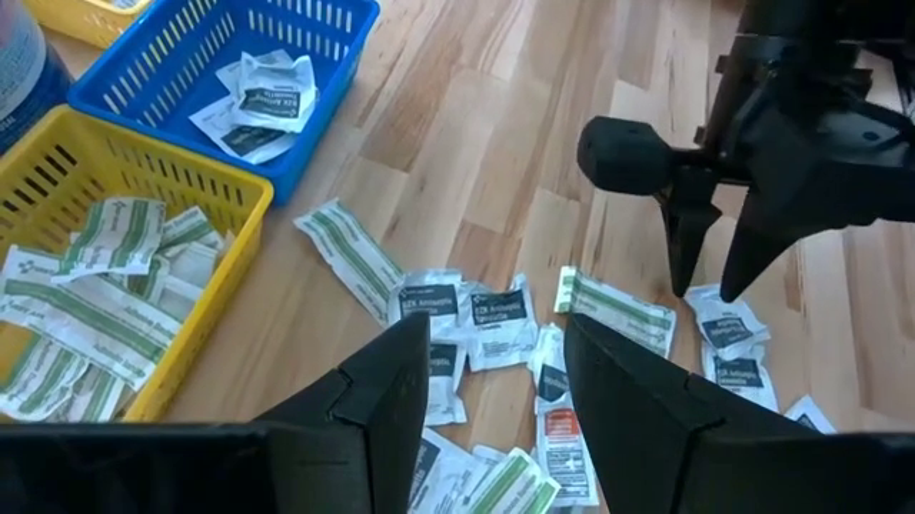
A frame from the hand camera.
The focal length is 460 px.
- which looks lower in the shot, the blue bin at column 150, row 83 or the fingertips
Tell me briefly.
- The fingertips are lower in the shot.
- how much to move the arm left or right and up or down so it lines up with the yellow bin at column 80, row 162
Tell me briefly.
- Slide 210 mm left and 22 mm up.
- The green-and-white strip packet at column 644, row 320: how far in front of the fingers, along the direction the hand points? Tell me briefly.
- Estimated 182 mm.
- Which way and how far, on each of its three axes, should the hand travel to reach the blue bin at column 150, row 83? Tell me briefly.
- It's 193 mm left, 61 mm up and 191 mm forward.
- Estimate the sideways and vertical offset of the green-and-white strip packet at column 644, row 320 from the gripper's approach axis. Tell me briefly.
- Move the gripper 113 mm right and 89 mm down.
